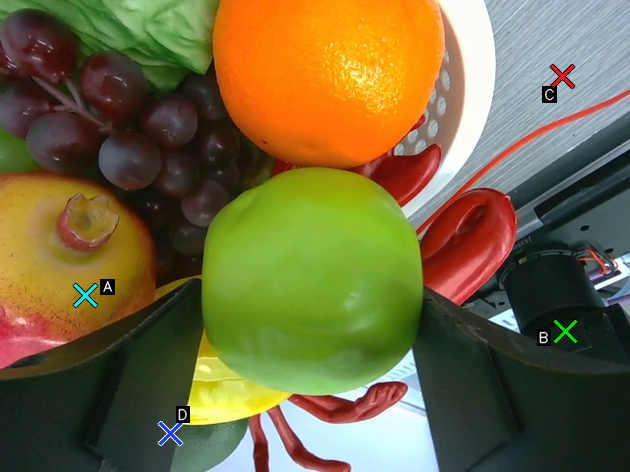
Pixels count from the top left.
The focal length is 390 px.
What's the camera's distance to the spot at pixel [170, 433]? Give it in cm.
10.7 cm
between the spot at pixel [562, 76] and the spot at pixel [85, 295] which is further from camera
the spot at pixel [562, 76]
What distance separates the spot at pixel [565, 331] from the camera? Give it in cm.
24.7 cm
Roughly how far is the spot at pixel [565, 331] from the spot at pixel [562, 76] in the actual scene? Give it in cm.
15.9 cm
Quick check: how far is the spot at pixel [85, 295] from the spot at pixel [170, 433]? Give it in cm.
5.0 cm
